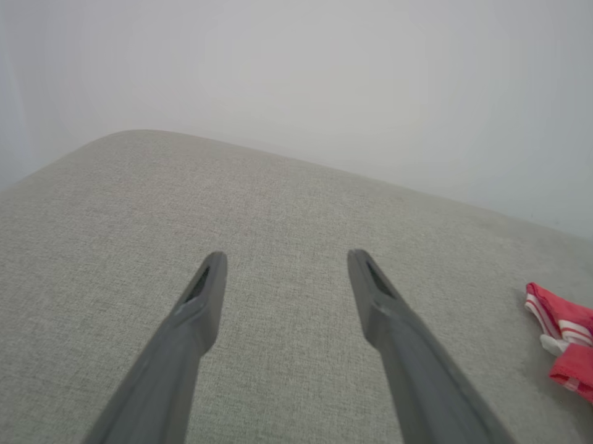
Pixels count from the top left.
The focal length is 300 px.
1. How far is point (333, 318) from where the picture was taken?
23.0 centimetres
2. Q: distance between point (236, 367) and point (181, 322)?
13.4 centimetres
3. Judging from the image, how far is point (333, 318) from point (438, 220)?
24.2 centimetres
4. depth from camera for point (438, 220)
39.7 centimetres
